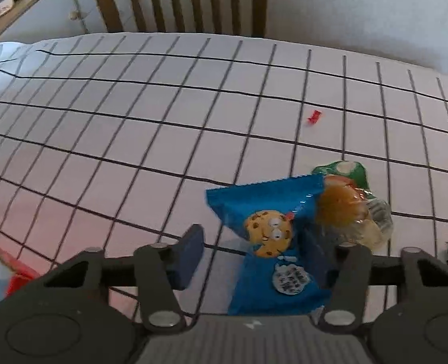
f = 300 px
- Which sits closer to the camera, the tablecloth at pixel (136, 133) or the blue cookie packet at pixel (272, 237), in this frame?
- The closer one is the blue cookie packet.
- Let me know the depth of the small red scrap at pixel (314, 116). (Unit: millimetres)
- Close to 238 millimetres.
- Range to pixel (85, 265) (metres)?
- Roughly 0.09 metres.
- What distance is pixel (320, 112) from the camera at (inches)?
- Somewhere near 9 inches.
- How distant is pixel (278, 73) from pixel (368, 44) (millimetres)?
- I'd say 825 millimetres.
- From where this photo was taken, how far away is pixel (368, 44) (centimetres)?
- The camera is 87 centimetres from pixel (368, 44).
